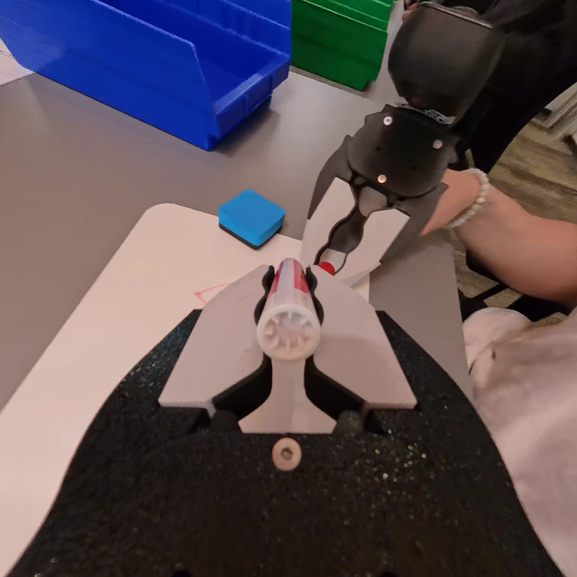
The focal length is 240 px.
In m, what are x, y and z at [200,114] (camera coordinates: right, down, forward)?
(-0.092, -0.182, 0.253)

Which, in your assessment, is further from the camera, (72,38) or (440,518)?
(72,38)

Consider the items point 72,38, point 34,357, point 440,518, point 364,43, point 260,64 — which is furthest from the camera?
point 364,43

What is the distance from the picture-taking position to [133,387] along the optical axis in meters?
0.07

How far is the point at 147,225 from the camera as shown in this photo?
0.23 metres

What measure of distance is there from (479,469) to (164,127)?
38.3cm

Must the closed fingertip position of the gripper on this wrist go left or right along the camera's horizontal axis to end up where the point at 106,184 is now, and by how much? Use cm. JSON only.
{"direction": "left", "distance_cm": 18.2}

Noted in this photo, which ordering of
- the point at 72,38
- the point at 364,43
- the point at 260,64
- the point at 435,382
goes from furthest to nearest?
the point at 364,43 > the point at 260,64 > the point at 72,38 > the point at 435,382

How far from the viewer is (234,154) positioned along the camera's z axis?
303 millimetres

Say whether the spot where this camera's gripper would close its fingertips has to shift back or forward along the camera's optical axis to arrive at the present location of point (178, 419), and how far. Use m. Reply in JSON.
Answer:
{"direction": "back", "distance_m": 0.084}

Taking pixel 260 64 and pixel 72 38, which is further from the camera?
pixel 260 64

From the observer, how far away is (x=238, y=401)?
6.8 centimetres

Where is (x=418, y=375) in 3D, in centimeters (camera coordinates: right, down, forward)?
(3.7, 2.5, 6.9)

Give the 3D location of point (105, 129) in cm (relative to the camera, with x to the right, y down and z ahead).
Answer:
(-21.0, -18.4, 27.9)

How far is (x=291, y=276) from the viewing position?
0.09 meters

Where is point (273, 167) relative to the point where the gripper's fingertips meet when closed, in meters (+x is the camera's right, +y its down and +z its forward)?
(-0.019, -0.142, 0.162)

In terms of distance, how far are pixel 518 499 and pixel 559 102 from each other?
4.41 m

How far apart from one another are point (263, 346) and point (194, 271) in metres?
0.17

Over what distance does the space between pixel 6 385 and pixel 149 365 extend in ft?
0.54

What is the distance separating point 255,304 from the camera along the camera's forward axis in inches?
3.79

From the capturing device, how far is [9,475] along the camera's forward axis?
0.14 metres

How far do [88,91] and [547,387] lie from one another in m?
0.57

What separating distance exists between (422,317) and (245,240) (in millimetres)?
190

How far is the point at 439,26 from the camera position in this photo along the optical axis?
3.94 inches

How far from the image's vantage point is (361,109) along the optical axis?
422 mm

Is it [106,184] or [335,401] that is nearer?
[335,401]

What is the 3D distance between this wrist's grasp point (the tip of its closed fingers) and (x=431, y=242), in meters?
0.24
